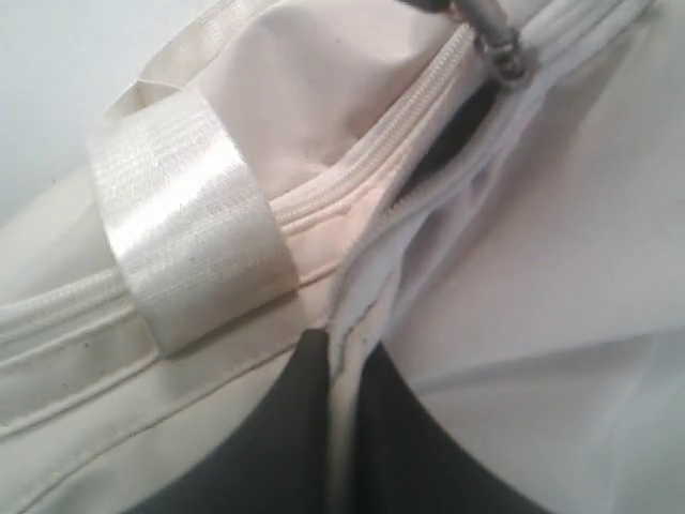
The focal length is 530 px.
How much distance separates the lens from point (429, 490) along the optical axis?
0.209 feet

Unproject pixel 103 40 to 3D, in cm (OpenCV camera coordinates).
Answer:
(-11.2, -9.1, 25.0)

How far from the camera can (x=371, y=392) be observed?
9.1 centimetres

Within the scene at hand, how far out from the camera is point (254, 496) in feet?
0.198

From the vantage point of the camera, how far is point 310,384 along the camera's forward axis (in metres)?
0.092

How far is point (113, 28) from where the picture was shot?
251 mm

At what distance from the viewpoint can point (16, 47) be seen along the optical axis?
0.244m

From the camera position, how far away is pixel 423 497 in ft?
0.204

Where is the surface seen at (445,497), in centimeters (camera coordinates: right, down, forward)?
(1.2, 3.1, 6.2)

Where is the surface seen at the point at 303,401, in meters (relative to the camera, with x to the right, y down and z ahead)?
(-0.006, 0.027, 0.086)

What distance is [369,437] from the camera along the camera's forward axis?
8.2cm

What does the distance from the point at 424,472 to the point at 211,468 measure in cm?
2.7

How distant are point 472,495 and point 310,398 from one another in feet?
0.105

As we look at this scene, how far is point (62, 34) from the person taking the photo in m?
0.248
